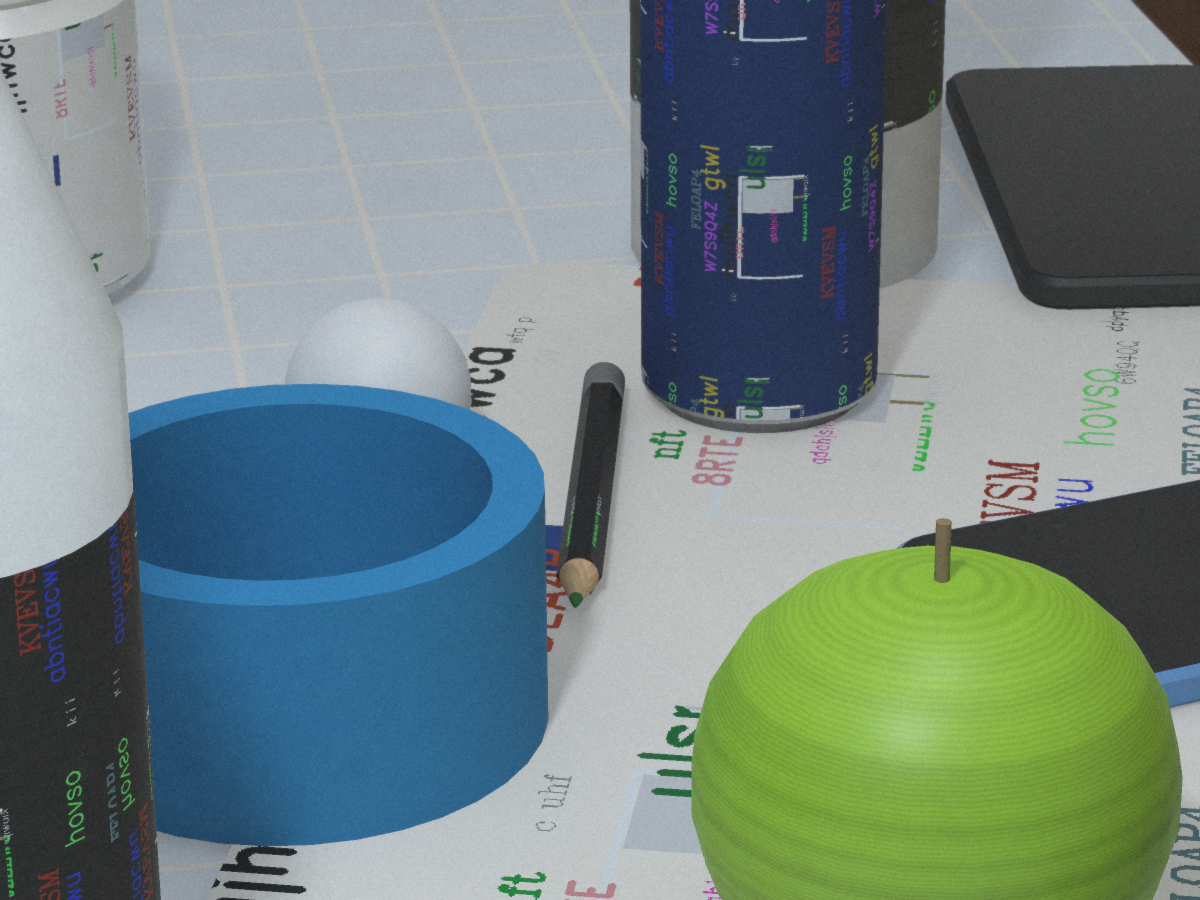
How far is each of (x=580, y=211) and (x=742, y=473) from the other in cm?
16.5

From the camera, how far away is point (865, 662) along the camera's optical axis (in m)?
0.581

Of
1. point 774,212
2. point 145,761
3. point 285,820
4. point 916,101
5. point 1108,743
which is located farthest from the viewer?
point 916,101

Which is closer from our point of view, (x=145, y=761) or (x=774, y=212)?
(x=145, y=761)

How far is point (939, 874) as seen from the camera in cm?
57.3

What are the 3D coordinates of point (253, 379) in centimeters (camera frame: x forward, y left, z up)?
(85.7, 7.9, 1.6)

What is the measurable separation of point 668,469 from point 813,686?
228 mm

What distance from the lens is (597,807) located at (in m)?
0.676

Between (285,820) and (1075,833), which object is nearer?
(1075,833)

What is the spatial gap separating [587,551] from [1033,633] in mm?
181

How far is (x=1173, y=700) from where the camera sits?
2.317 feet

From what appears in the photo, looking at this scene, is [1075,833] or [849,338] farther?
[849,338]

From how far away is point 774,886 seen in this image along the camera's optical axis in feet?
1.921

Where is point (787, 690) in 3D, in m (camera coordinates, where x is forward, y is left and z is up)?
(0.585, -0.029, -0.038)

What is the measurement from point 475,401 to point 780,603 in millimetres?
246

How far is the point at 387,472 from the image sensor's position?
72.4cm

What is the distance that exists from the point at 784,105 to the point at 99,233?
18.4 cm

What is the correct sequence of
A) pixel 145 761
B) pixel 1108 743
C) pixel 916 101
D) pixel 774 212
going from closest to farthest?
pixel 145 761 → pixel 1108 743 → pixel 774 212 → pixel 916 101

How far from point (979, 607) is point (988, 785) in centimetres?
3.1

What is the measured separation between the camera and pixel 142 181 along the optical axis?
0.899 m

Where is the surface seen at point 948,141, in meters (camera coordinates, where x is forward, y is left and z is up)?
(0.998, -0.093, 0.082)

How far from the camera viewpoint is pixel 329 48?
107.2 centimetres

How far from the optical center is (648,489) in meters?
0.798
